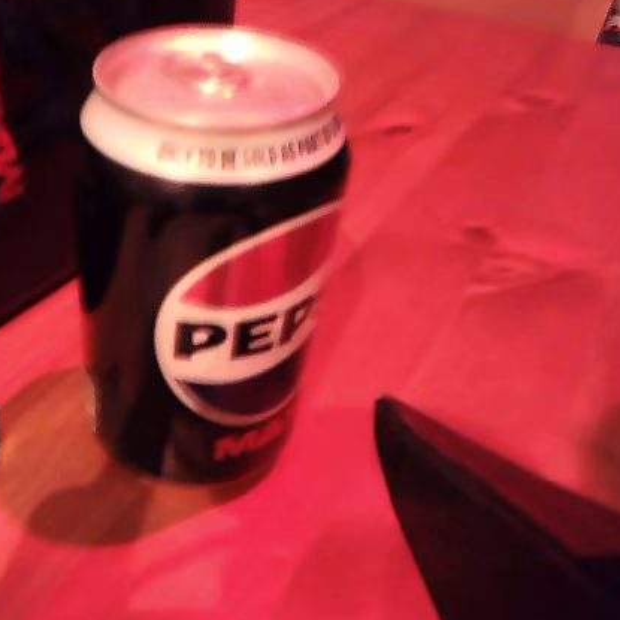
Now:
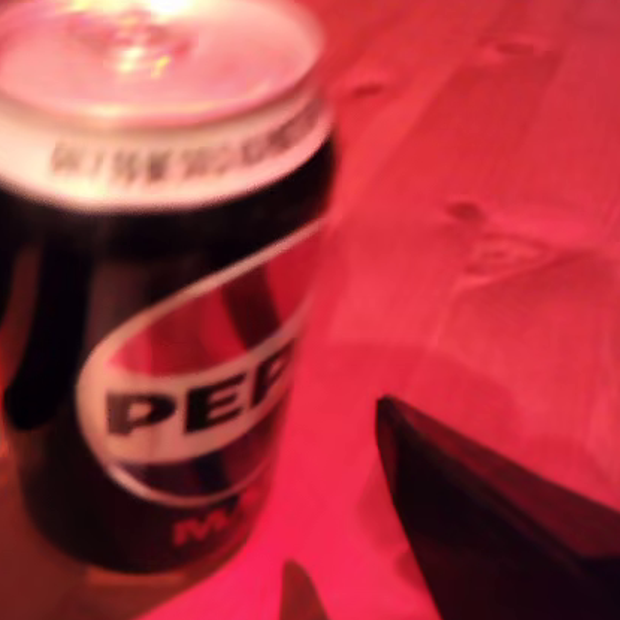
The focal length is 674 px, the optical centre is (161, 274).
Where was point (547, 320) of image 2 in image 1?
[541, 323]
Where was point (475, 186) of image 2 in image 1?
[489, 214]
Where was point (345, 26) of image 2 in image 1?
[382, 74]
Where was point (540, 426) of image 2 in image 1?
[526, 402]
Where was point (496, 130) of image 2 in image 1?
[511, 169]
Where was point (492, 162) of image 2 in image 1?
[505, 195]
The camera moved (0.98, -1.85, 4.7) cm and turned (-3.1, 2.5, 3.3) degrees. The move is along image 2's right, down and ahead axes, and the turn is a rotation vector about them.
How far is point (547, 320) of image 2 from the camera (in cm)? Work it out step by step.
In image 1: (541, 323)
Lens distortion: small
Corrected for the turn = (541, 323) rotated by (3.1, -2.5, -3.3) degrees = (504, 265)
Disparity in y = 265 - 320 = -55 px
Pixels from centre = 265 - 274 = -9 px
Depth = (focal length * move down - pixels from centre * move ahead) / disparity = (674 * (-1.85) - (-9) * 4.7) / (-55) = (-1246.9 - (-42.3)) / (-55) = -1204.6 / (-55) = 21.9 cm
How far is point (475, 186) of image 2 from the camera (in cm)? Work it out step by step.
In image 1: (489, 214)
Lens distortion: small
Corrected for the turn = (489, 214) rotated by (3.1, -2.5, -3.3) degrees = (451, 161)
Disparity in y = 161 - 186 = -25 px
Pixels from centre = 161 - 274 = -113 px
Depth = (focal length * move down - pixels from centre * move ahead) / disparity = (674 * (-1.85) - (-113) * 4.7) / (-25) = (-1246.9 - (-531.1)) / (-25) = -715.8 / (-25) = 28.6 cm
